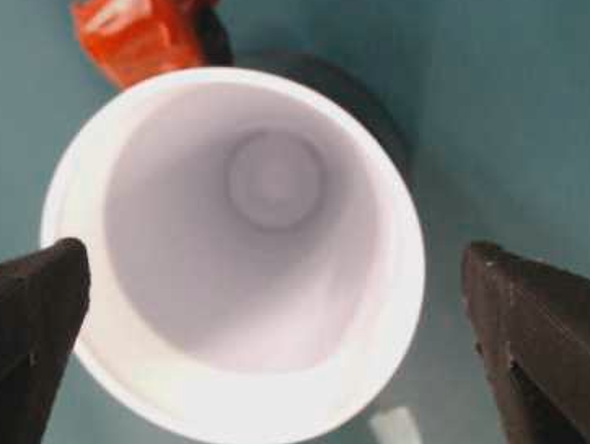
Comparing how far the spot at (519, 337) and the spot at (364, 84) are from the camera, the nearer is the spot at (519, 337).
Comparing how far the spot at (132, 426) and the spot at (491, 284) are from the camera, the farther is the spot at (132, 426).
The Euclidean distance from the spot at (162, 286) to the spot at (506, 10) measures 11.7cm.
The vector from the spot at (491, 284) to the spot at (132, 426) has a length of 22.7cm.
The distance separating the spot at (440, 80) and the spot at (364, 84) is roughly 2.1cm.
